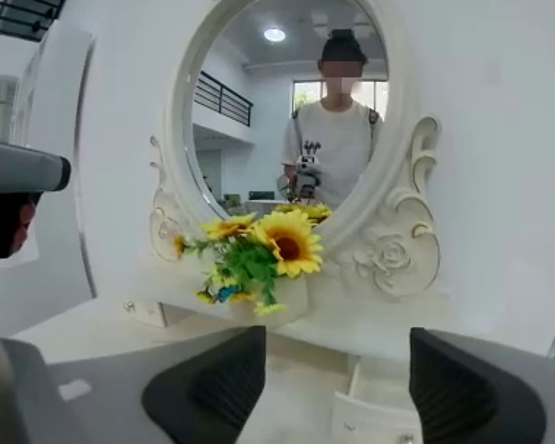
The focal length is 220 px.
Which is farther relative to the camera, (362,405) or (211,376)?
(362,405)

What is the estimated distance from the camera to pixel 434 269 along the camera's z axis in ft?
0.975

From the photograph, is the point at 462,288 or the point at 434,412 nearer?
the point at 434,412

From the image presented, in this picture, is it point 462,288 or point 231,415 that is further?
point 462,288

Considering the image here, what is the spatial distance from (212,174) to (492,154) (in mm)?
554

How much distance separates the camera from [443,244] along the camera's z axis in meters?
0.298

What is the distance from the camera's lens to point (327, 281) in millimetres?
389

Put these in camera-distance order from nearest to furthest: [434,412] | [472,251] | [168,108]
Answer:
[434,412] < [472,251] < [168,108]

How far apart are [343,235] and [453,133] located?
0.841 ft

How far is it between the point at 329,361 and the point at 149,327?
1.255ft

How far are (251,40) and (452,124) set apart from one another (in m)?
0.448

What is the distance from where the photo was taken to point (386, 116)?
0.300 metres

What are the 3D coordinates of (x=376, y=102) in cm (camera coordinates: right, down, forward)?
(16.1, -20.9, 32.5)

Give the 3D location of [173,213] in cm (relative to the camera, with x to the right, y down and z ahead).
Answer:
(-24.9, -1.8, 52.7)

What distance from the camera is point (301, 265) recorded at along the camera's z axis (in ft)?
0.897

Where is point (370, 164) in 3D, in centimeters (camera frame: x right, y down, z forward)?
(14.9, -9.6, 33.1)

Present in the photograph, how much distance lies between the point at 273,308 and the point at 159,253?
45.4 centimetres

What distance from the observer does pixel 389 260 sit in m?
0.316

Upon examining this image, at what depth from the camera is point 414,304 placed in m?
0.321

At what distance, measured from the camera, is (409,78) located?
0.869ft

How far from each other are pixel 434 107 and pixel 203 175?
482 mm

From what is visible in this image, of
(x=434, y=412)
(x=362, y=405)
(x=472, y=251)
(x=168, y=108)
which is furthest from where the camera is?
(x=168, y=108)

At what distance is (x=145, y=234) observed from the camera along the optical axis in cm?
59.4
